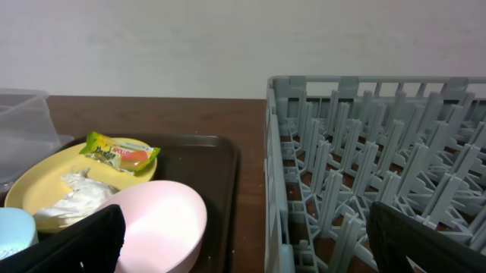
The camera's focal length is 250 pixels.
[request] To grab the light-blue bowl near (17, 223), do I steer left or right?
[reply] left
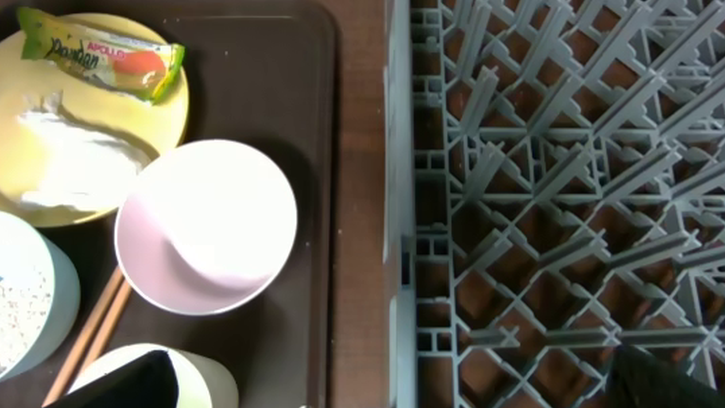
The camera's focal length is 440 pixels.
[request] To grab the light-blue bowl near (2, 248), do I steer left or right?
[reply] left
